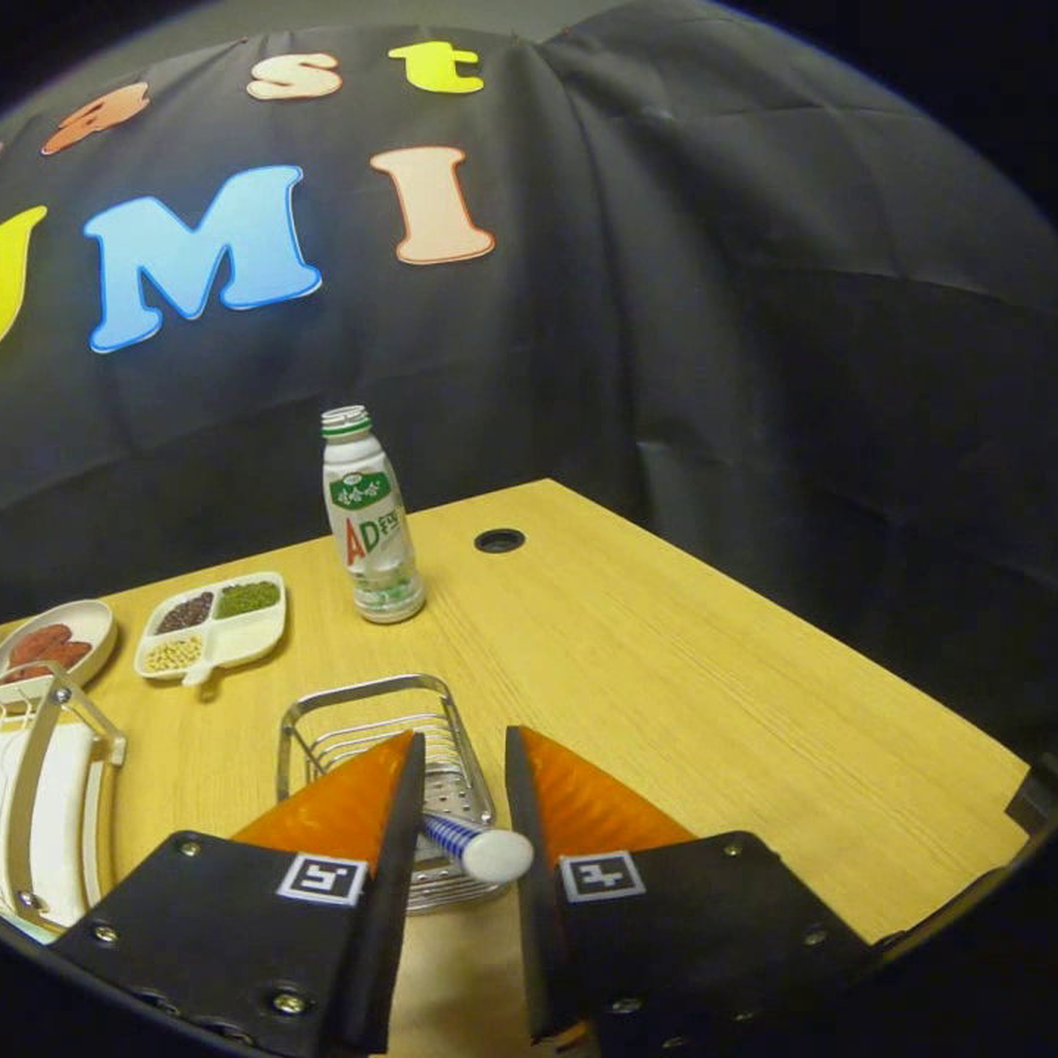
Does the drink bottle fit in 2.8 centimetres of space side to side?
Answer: no
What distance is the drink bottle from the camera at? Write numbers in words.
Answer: thirty-five centimetres
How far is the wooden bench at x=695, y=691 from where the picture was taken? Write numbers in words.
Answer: twenty-six centimetres
